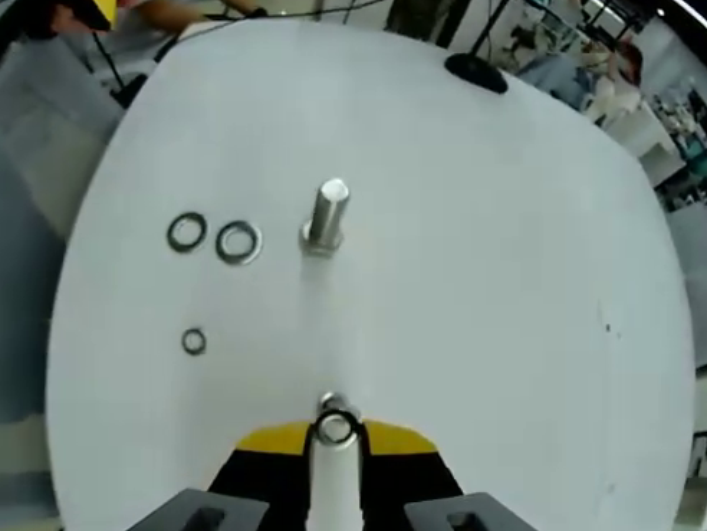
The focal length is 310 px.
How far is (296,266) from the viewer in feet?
0.707

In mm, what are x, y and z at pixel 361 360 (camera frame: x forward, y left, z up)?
(201, -6, -64)

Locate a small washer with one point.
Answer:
(334, 429)

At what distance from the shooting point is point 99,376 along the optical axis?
152 millimetres

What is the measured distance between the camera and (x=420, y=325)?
8.63 inches

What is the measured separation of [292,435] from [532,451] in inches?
9.52

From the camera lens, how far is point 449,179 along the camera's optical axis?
282 mm

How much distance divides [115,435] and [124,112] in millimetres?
334

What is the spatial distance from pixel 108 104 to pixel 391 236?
34.1 centimetres

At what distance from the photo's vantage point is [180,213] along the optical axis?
0.692 feet

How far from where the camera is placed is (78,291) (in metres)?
0.168

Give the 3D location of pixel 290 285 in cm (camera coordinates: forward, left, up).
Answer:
(21.0, 4.4, -1.4)

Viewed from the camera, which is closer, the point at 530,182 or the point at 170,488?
the point at 170,488

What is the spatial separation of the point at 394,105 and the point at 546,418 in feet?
1.167

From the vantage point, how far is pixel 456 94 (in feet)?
1.159

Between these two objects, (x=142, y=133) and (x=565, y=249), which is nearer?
(x=142, y=133)

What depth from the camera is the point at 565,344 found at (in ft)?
0.812

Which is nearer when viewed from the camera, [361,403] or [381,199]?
[361,403]
